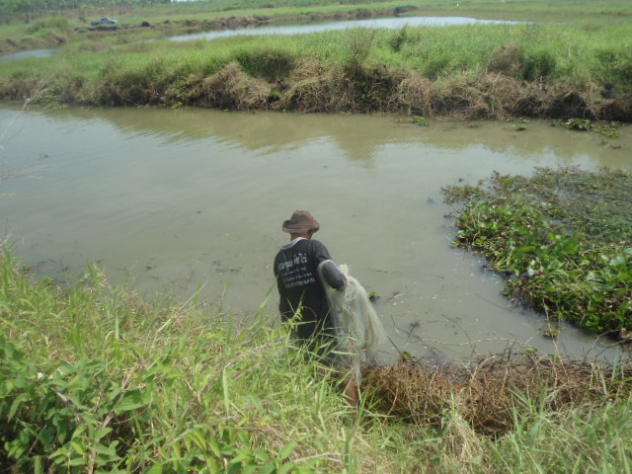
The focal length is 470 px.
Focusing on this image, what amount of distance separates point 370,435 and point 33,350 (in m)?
1.87

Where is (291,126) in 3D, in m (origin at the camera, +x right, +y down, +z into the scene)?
(-0.61, -2.78, 11.73)

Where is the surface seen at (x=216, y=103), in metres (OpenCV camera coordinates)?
(-2.99, -4.04, 14.05)

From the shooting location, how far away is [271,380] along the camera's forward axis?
8.85 feet

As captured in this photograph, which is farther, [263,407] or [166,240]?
[166,240]

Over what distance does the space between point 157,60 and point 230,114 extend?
163 inches

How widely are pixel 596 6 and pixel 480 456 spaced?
3230cm

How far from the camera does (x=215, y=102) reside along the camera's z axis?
14.0 m

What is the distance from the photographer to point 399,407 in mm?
3342

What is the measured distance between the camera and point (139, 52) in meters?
19.5

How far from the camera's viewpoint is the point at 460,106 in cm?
1108

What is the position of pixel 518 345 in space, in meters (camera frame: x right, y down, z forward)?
(1.82, 0.97, 4.16)

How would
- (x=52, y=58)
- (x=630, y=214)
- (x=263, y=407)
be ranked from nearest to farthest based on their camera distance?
1. (x=263, y=407)
2. (x=630, y=214)
3. (x=52, y=58)

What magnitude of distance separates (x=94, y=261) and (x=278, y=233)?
7.97 feet

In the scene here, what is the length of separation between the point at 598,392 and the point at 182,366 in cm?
265

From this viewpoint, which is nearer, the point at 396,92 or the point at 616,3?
the point at 396,92

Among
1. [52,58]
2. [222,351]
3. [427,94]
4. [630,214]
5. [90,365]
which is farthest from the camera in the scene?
[52,58]

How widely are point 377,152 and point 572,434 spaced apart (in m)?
7.64

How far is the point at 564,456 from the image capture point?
2.20 m

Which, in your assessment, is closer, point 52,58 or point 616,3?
point 52,58

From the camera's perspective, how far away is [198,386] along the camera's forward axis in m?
2.08

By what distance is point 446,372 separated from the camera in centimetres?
361

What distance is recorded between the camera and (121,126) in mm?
13000
